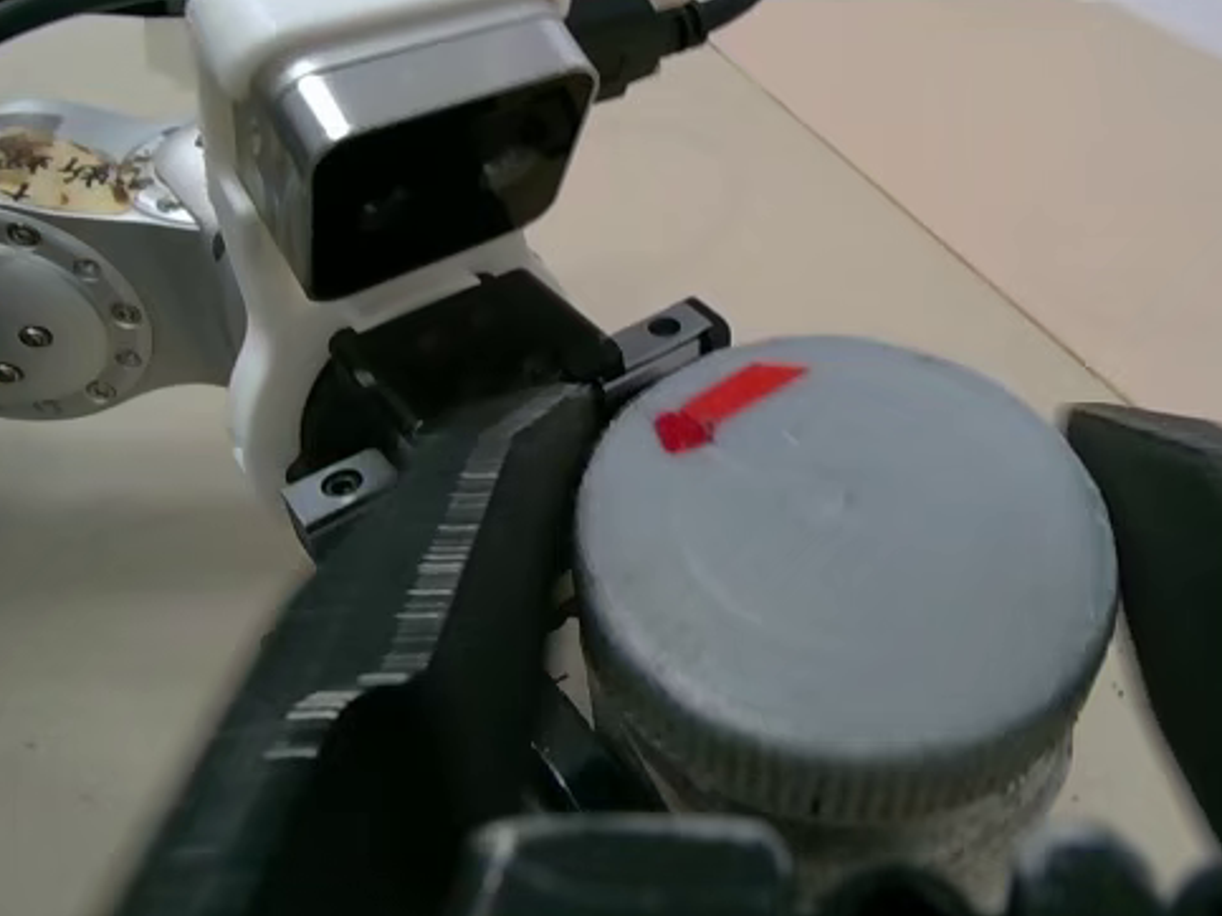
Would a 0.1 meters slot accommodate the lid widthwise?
yes
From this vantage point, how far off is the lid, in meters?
0.084
